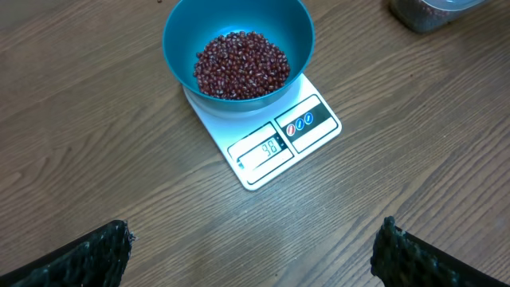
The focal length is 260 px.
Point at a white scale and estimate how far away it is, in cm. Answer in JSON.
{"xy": [266, 138], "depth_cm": 33.3}
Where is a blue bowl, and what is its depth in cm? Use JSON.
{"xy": [202, 19], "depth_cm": 32.5}
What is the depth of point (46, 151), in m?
0.353
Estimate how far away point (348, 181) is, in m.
0.334
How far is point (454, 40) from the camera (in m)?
0.399
